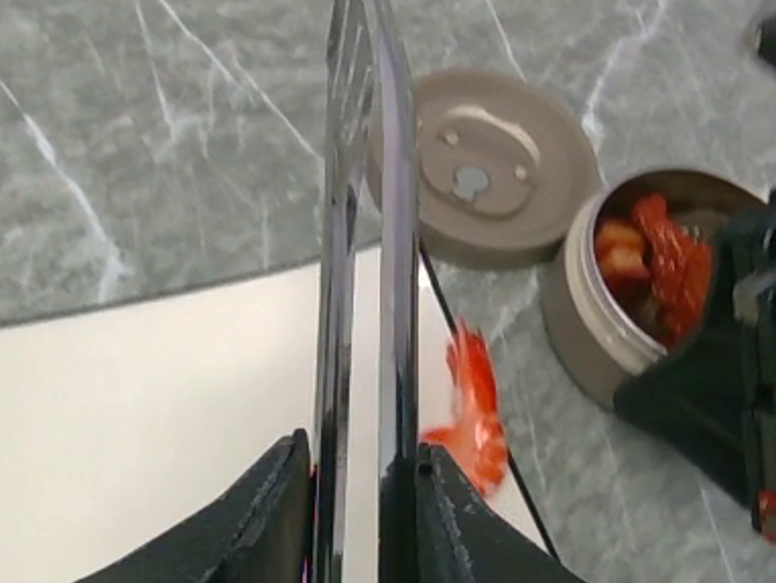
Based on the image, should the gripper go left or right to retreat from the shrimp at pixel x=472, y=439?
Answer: left
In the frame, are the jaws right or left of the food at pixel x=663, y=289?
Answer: left
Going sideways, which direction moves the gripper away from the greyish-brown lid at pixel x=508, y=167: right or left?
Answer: left
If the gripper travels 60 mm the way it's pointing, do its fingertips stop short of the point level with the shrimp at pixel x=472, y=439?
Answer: yes
